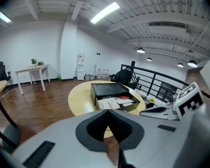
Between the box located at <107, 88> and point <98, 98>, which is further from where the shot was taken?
Looks like the box located at <107, 88>.
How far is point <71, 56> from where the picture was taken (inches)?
81.2 inches, roughly.
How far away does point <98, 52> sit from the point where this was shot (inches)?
Estimated at 110.7 inches.
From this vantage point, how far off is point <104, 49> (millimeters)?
The depth is 2898 millimeters.
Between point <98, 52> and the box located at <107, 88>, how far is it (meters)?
Straight line: 2.996 meters.
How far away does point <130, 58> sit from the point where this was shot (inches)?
Roughly 167.8 inches from the viewpoint.
